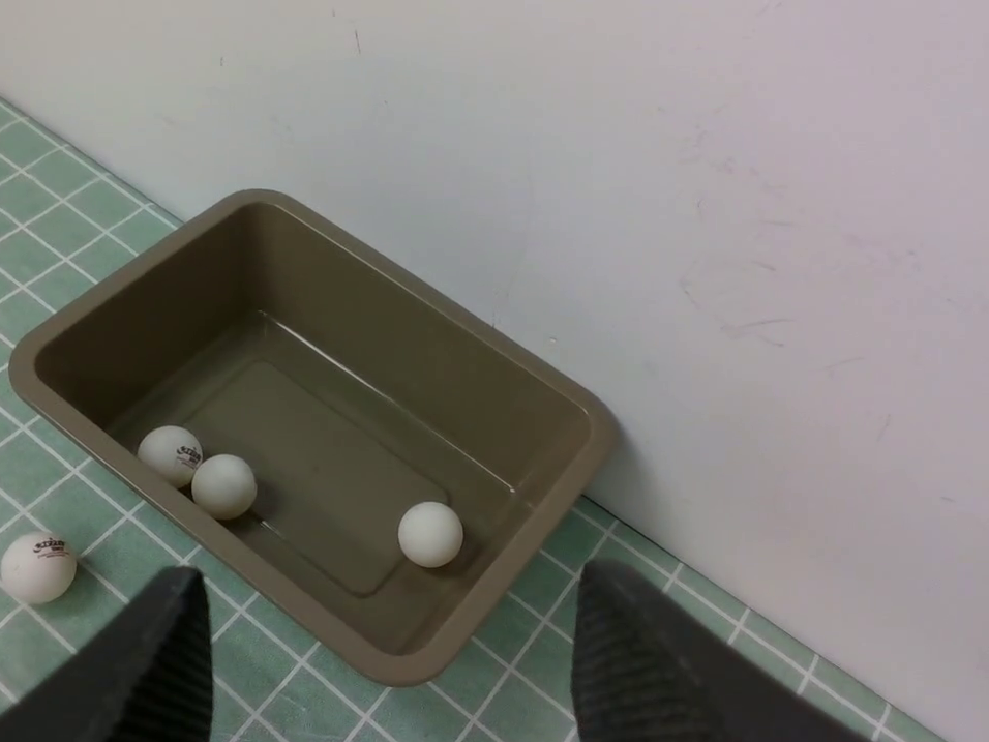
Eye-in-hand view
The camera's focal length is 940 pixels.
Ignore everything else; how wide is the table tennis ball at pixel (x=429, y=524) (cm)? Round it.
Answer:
I'd put it at 4 centimetres.
